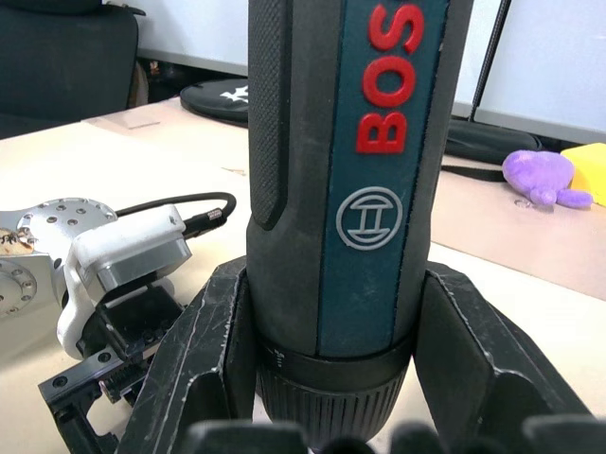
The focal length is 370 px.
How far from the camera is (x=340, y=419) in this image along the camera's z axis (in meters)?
0.081

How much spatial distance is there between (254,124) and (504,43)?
82.8cm

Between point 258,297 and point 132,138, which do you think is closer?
point 258,297

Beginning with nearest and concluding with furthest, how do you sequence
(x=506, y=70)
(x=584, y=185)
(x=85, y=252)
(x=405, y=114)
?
(x=405, y=114) → (x=85, y=252) → (x=584, y=185) → (x=506, y=70)

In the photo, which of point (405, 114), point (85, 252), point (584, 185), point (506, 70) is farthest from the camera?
point (506, 70)

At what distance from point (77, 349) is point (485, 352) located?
0.208m

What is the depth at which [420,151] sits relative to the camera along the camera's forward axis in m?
0.063

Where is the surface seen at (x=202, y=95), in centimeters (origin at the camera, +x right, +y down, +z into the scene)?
(-20.3, -25.4, 74.1)

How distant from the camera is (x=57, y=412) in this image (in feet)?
0.530

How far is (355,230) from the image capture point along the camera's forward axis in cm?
6.4

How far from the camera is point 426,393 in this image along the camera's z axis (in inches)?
3.20

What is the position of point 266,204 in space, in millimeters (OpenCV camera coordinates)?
(-7, -3, 66)

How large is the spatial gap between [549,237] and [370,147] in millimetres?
403

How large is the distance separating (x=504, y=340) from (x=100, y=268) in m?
0.141

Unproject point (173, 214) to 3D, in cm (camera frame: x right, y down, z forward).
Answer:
(-5.8, -0.4, 16.7)

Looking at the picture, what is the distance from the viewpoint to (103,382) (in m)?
0.177

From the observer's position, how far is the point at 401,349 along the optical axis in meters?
0.079

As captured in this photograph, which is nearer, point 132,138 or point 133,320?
point 133,320

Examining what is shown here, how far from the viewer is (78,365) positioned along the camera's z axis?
171mm

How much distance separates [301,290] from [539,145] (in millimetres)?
614

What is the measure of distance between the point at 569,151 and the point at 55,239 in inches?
22.73

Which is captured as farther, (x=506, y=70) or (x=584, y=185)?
(x=506, y=70)

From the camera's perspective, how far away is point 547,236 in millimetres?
384
